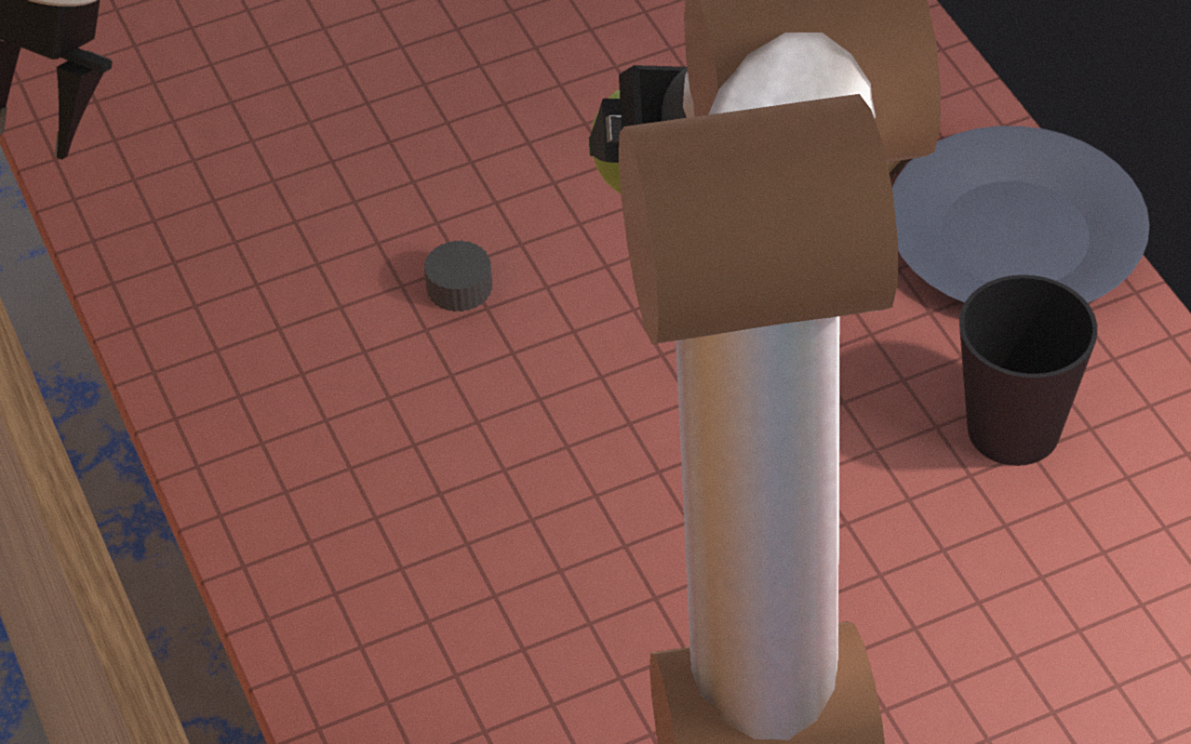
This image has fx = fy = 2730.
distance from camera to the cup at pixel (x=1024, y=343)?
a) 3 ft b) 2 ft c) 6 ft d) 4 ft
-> c
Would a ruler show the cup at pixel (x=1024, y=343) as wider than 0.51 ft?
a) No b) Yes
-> a
